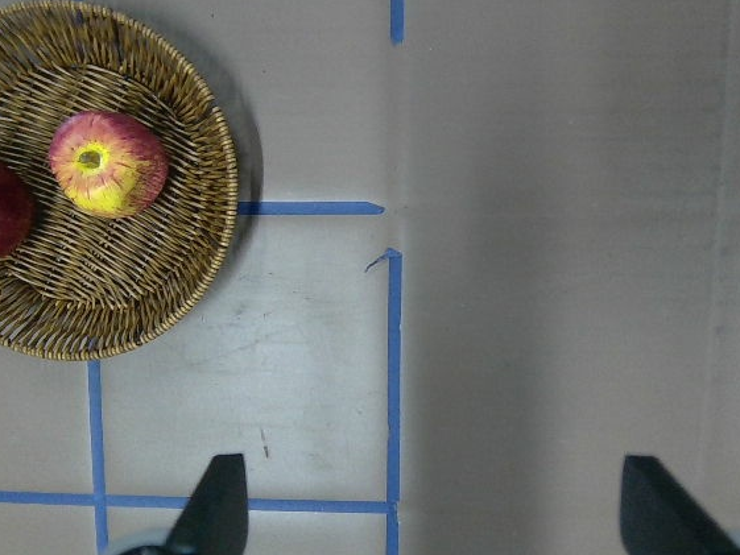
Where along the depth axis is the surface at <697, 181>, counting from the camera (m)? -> 0.441 m
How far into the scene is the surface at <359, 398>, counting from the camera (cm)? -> 47.9 cm
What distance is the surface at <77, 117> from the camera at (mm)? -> 403 mm
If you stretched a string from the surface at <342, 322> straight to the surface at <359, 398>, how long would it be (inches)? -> 2.4 in
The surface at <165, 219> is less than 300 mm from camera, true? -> Nope
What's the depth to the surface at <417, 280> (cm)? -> 46.4 cm
